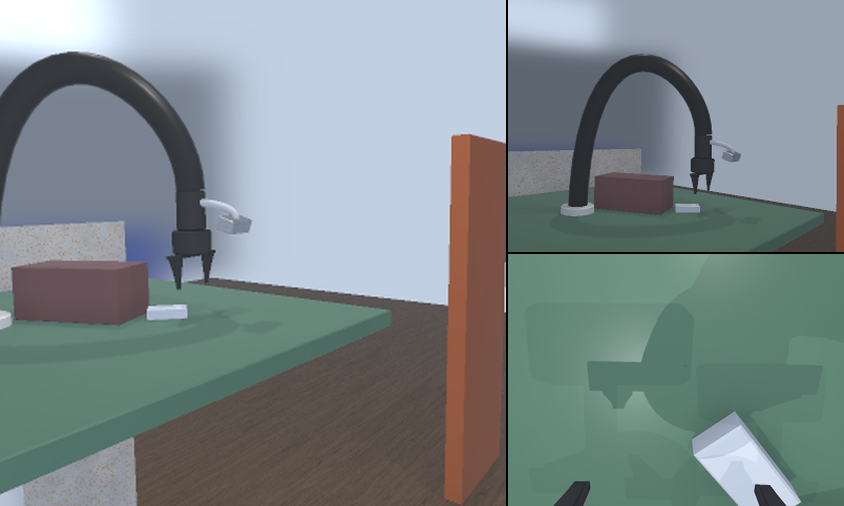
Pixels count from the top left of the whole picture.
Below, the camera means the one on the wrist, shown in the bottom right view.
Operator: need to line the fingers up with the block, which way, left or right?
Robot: Right, as far as I can tell.
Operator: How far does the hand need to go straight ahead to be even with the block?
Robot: That'd be 3.2 cm.
